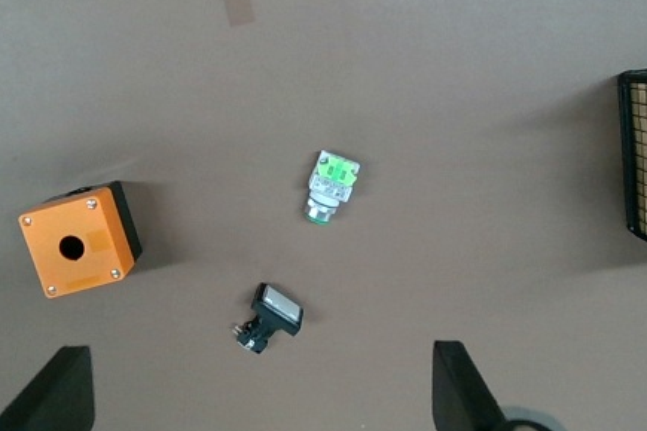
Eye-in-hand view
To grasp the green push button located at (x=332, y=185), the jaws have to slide right.
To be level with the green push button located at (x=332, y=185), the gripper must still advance 35.7 centimeters.
